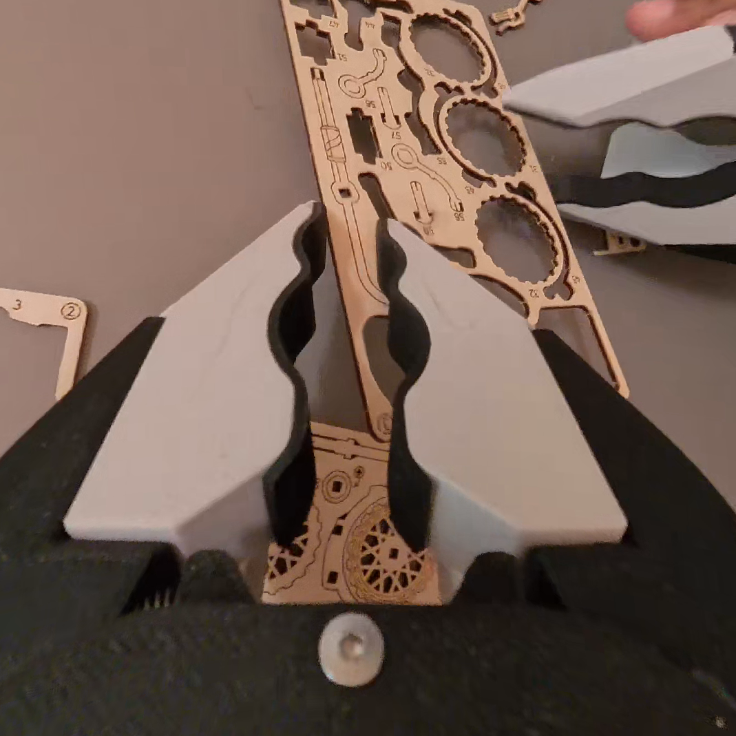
Operator: Estimate the distance between the camera and the point at (434, 420). Give it in millimetres. No need to be exact.
Robot: 80 mm or so.
Operator: What is the distance between the camera and the point at (129, 492)? Give it in millimetres. No need to be exact.
Robot: 71 mm.
Operator: How much distance separates the camera from the point at (617, 135)? Give it in millimetres. No need to be exact.
Robot: About 215 mm.
Operator: Give the depth of the point at (412, 298) relative to the camera. Give it in millimetres. No need to be exact.
Robot: Estimated at 102 mm.
